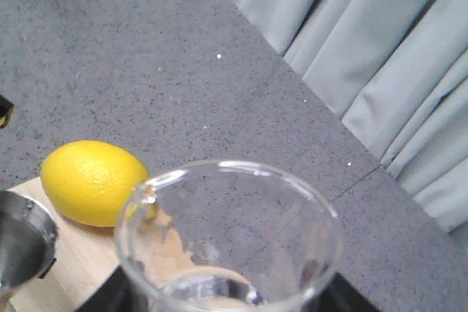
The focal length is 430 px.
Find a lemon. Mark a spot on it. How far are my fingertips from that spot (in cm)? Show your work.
Where the fingertips would meet: at (231, 293), depth ≈ 11.7 cm
Lemon: at (89, 176), depth ≈ 31.3 cm
Ahead = object depth − fingertip depth = 31.3 − 11.7 = 19.6 cm
Right of the fingertips ≈ -10.1 cm
Down from the fingertips ≈ -3.1 cm
Distance = √(ahead² + right² + down²) = √(19.6² + (-10.1)² + (-3.1)²) = 22.3 cm
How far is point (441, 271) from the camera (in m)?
0.507
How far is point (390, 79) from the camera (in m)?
0.521
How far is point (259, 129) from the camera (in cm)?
52.4
